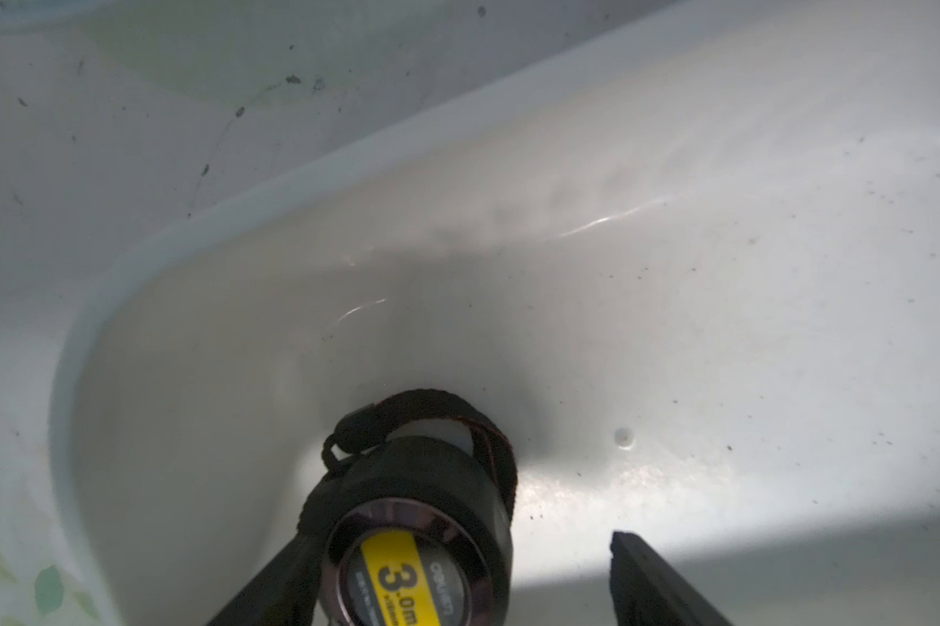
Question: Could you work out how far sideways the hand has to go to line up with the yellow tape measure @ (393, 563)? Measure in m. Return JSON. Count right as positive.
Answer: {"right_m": -0.018}

